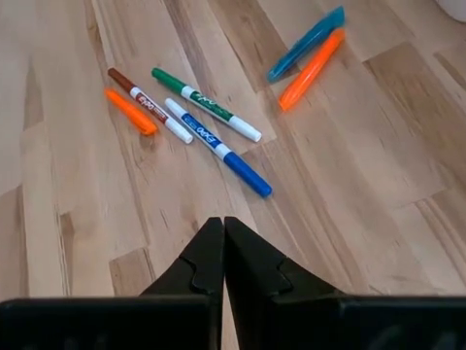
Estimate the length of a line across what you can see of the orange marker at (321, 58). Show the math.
True size ≈ 8.7 cm
Opposite edges: (281, 107), (344, 31)
Apparent size = √((344 − 281)² + (107 − 31)²) = 99 px
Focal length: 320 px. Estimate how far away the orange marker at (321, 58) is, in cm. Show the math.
Distance from the camera = focal length × true size / apparent size = 320 × 8.7 / 99 = 28.1 cm
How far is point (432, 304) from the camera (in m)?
0.034
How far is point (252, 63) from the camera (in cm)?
29.2
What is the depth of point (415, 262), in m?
0.199
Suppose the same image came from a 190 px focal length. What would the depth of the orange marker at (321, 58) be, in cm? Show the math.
Distance from the camera = focal length × true size / apparent size = 190 × 8.7 / 99 = 16.7 cm
